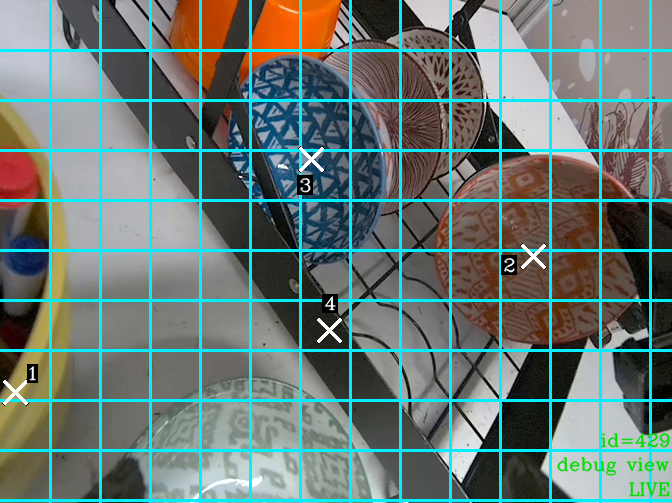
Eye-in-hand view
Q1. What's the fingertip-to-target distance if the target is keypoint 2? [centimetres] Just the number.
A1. 25

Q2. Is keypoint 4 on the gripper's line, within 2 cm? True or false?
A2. False

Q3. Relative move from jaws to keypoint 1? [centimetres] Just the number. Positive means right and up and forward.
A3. [-5, 4, -1]

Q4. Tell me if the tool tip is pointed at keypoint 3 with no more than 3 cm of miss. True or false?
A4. True

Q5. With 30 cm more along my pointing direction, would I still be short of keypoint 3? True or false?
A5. False

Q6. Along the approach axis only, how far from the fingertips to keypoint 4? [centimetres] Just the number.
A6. 11

